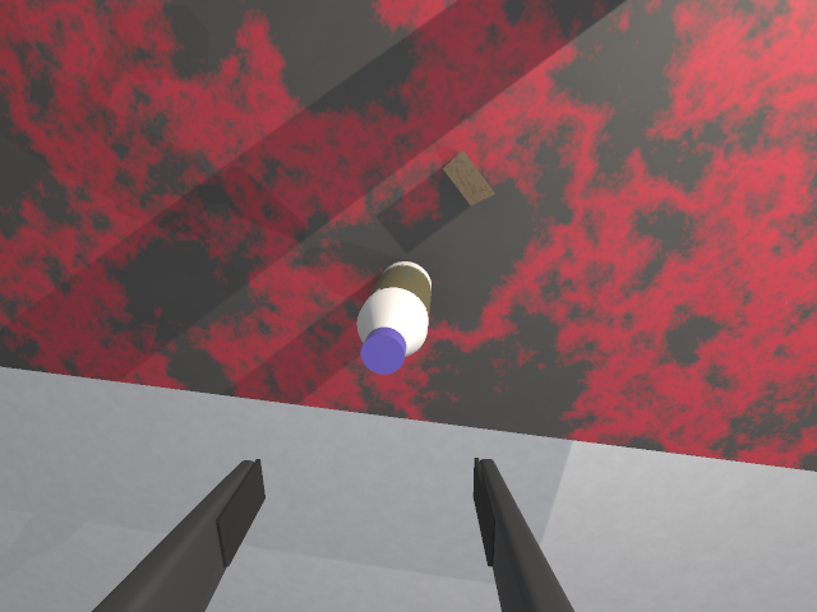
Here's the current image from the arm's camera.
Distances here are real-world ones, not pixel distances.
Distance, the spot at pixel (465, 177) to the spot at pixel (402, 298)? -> 131 mm.
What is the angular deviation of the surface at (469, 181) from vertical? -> 24 deg.
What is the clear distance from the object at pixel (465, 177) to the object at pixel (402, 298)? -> 78 mm.
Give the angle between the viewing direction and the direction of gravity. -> 21 deg.
